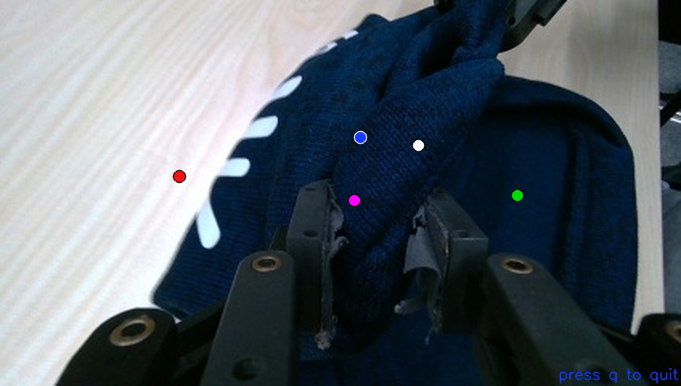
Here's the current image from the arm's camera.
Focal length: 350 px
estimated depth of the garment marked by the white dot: 9.4 centimetres
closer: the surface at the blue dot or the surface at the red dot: the surface at the blue dot
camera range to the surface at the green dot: 19.8 centimetres
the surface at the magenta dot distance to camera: 9.6 centimetres
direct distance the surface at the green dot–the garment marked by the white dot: 13.2 centimetres
